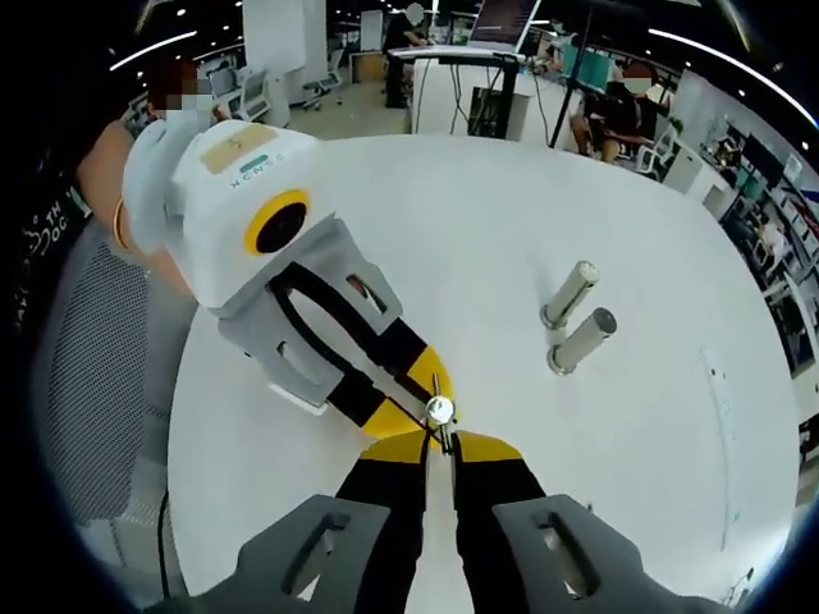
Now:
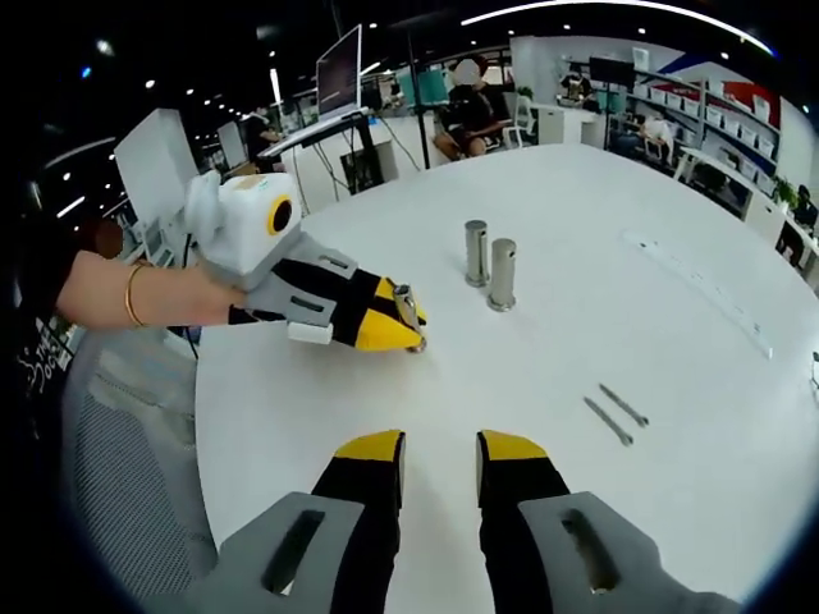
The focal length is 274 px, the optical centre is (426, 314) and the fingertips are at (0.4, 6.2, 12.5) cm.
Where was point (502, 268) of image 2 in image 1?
[587, 340]
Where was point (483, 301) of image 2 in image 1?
[544, 349]
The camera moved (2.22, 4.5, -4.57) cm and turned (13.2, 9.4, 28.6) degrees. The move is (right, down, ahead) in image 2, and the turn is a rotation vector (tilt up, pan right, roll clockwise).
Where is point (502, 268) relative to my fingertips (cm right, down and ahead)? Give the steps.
Same point in image 1: (587, 340)
Lens distortion: large, but it mostly cancels out here
With the camera's turn undone = (587, 340) rotated by (-13.2, -9.4, -28.6) degrees = (543, 332)
Shift in y = 332 - 268 = 64 px
Pixels from centre = 332 - 314 = 18 px
Depth = (focal length · move down - pixels from centre · move ahead) / shift = (274 · 4.5 - 18 · (-4.57)) / 64 = (1233 - (-82.26)) / 64 = 1315.26 / 64 = 20.6 cm
Right of the camera ≈ 5.9 cm
Down from the camera ≈ -3.6 cm
Offset = (right, down, depth) - fingertips = (5.9, -3.6, 20.6) - (0.4, 6.2, 12.5) = (5.5, -9.8, 8.1) cm
If I closed now, would that point be between the fingertips? no
